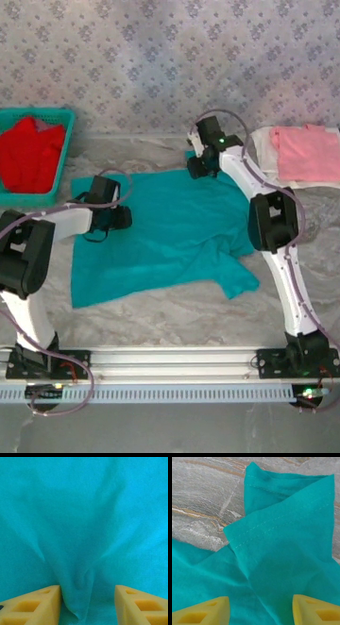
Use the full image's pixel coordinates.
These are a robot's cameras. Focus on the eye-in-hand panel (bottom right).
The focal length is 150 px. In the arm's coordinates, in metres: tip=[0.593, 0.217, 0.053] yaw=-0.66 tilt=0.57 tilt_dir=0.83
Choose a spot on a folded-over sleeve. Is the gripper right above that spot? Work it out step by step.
Folded-over sleeve: at (289, 513)
Going straight down, the gripper lands at: (259, 596)
Offset right in the image ≈ 0.023 m
Offset up in the image ≈ 0.062 m
Image right, in the arm's axes = (cos(yaw), sin(yaw)) = (cos(-0.66), sin(-0.66)) = (0.790, -0.613)
Image up, in the arm's axes = (-sin(yaw), cos(yaw)) = (0.613, 0.790)
Move = offset right * image right + offset up * image up = 0.023 * (0.790, -0.613) + 0.062 * (0.613, 0.790) = (0.056, 0.035) m
New position = tip + move = (0.593, 0.217) + (0.056, 0.035) = (0.649, 0.252) m
Length of the move = sqrt(0.056^2 + 0.035^2) = 0.066 m
Lined up (within 0.02 m)? 0.066 >= 0.02, so no
